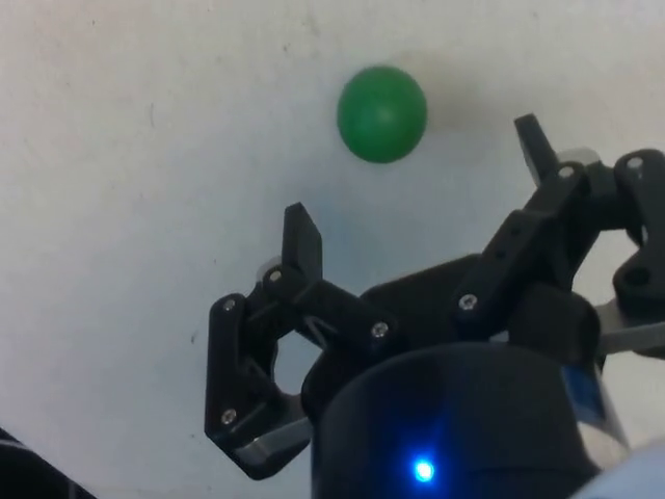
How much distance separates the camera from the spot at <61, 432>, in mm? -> 550 mm
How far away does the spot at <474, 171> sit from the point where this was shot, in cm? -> 34.2 cm
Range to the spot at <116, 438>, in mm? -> 550 mm
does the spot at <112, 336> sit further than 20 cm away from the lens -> Yes
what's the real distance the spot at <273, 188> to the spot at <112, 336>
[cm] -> 18.6 cm
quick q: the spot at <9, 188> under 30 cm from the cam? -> No
